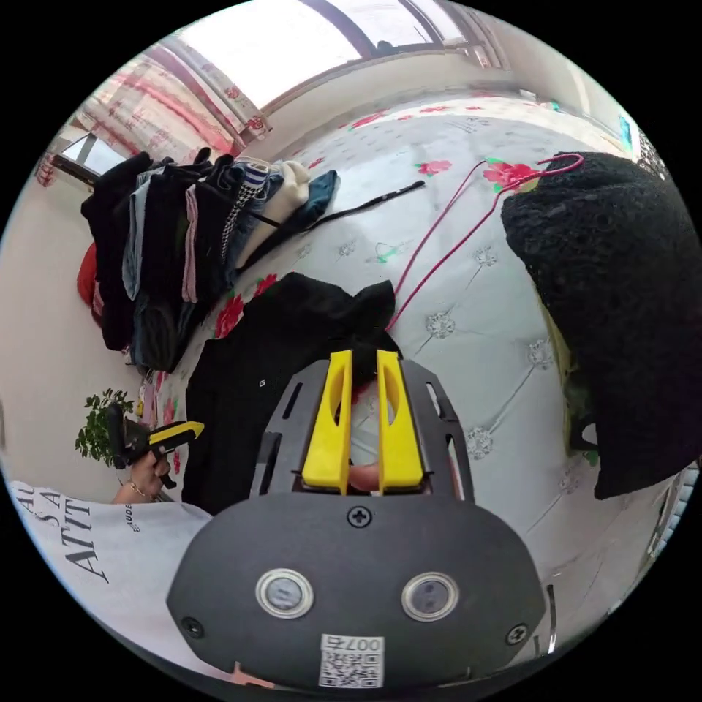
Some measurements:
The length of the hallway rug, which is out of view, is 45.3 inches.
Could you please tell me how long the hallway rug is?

45.3 inches

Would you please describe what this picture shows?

A fisheye view from a gripper with yellow jaws shows dark clothing, a pink hanger and a pile of folded clothes on a pale, flower-patterned quilted surface, with a window and curtains behind.

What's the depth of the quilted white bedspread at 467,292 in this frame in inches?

Approx. 8.6 inches

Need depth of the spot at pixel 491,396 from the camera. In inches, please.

Approx. 7.0 inches

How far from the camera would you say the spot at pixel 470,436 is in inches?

Approx. 7.0 inches

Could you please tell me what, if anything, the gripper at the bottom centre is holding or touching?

The yellow jaws are open with no object clearly held between them, though they are right over a black garment and may be touching it.

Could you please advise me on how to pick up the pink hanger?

Grip its thin wire gently and lift it slowly so that it doesn't bend or snag on the clothes.

